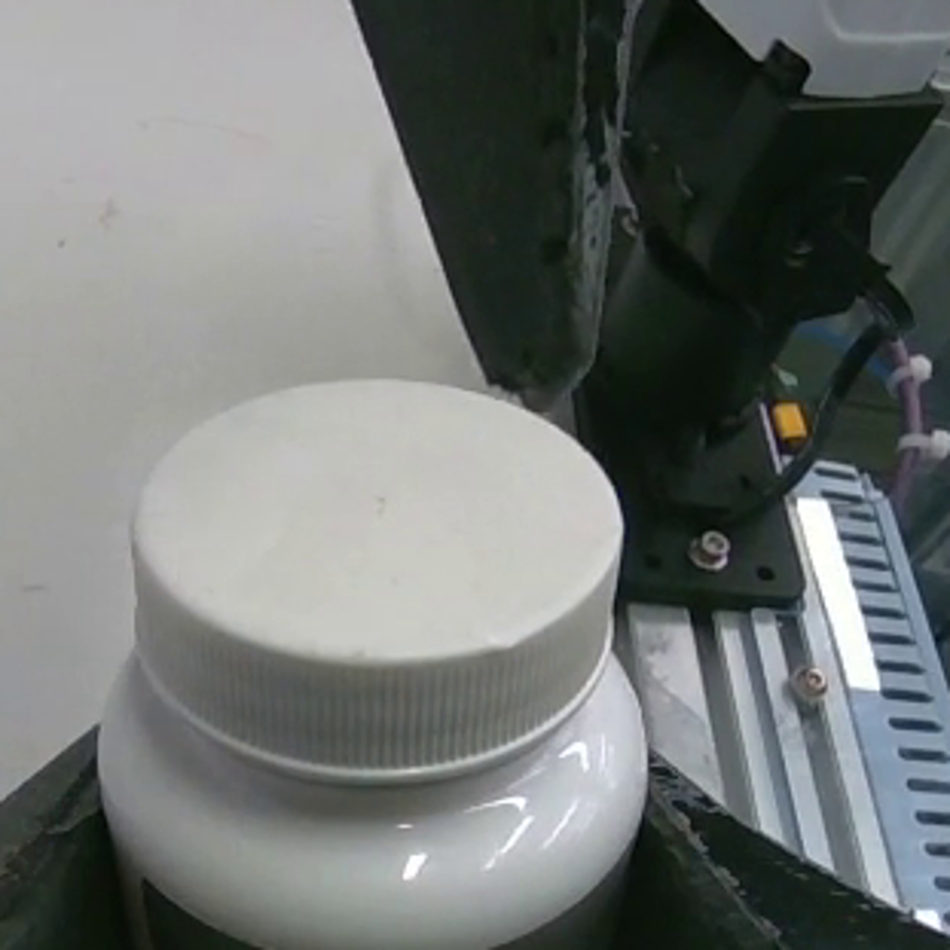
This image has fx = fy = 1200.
Width across the white cap, please. [centimetres] 3.5
Depth estimate for the white cap, please. [centimetres] 8.9
If I drew a straight line from the white cap at column 377, row 563 to the white bottle at column 377, row 734, how long would it be in centimetres? 1.3
Estimate the camera's range to the white bottle. [centimetres] 8.5
